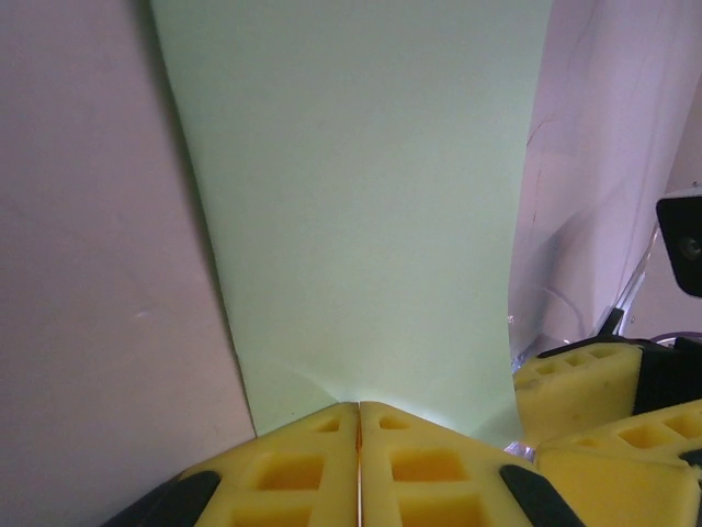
The estimated depth of the surface at (525, 410) from the camera is 16.4 centimetres.
Along the camera's viewing axis, the paper near (362, 198) is 7.7 centimetres out.
Comparing the surface at (169, 182) with the surface at (245, 439), the nearer to the camera is the surface at (169, 182).
From the paper near (362, 198) to the surface at (398, 435) it is 4.2 centimetres.
Taking depth into account, the surface at (642, 424) and the surface at (169, 182) are 13.8 centimetres apart.
The camera is separated from the surface at (642, 424) by 12.1 centimetres.
The 3D distance between the surface at (525, 410) and the surface at (315, 407) comes to 11.2 centimetres.
The range from the camera to the surface at (398, 435) is 7.4 centimetres.
